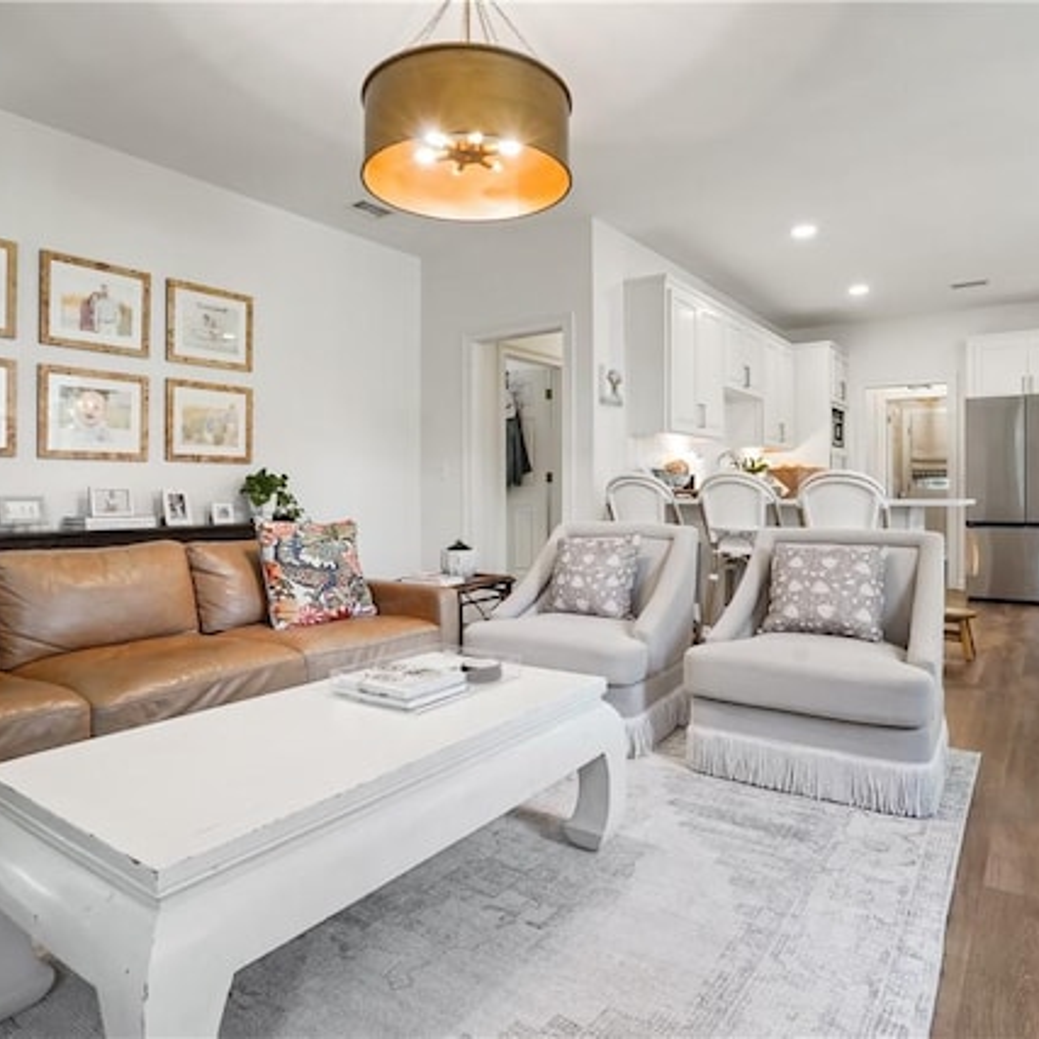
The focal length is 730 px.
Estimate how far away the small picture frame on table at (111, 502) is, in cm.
361.1
